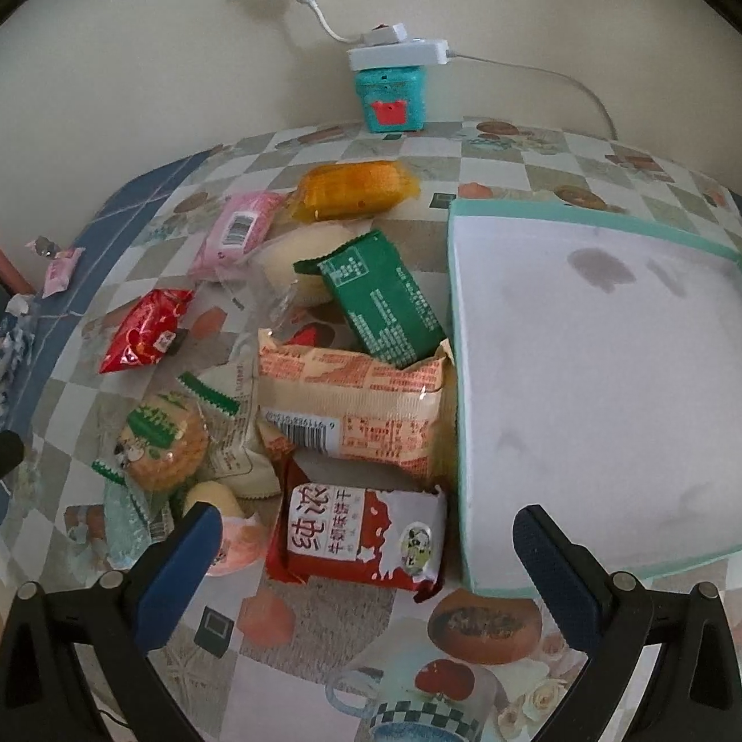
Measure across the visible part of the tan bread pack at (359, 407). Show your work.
Physical size ≈ 8.5 cm
Opposite edges: (259, 402), (455, 413)
Size in the image = sqrt((455 - 259)^2 + (413 - 402)^2) = 196 px
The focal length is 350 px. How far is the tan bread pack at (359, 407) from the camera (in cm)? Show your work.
Depth = focal length * physical size / size in the image = 350 * 8.5 / 196 = 15.2 cm
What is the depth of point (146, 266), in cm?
29.7
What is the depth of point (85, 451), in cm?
20.8
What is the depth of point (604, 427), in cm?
15.1
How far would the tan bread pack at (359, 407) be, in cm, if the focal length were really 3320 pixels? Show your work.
Depth = focal length * physical size / size in the image = 3320 * 8.5 / 196 = 144.0 cm
